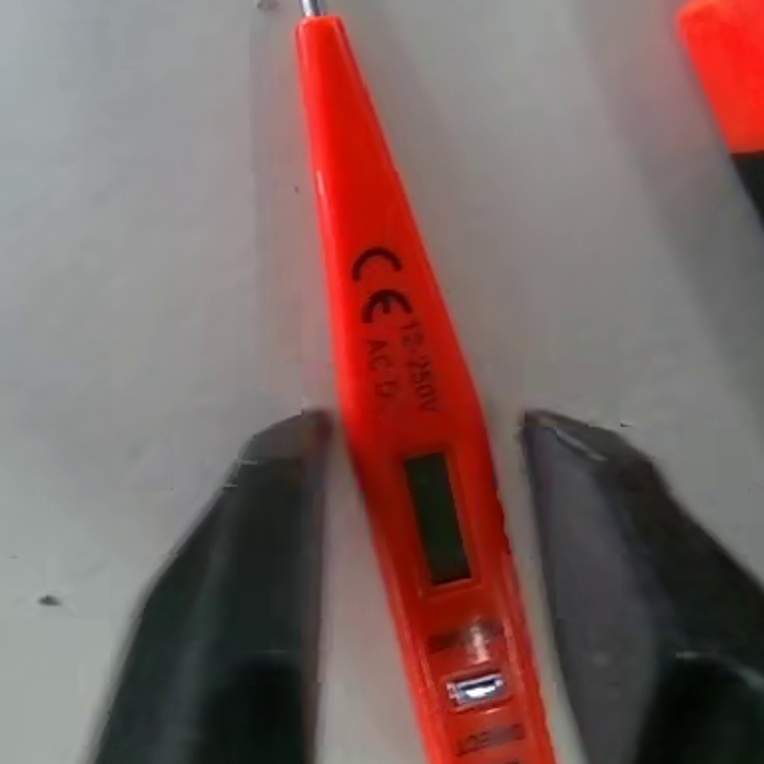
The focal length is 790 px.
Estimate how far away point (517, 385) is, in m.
0.102
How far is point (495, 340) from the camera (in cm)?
10.1
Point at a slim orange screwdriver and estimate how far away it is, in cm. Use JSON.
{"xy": [405, 415], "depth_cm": 9.9}
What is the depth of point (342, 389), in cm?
10.1
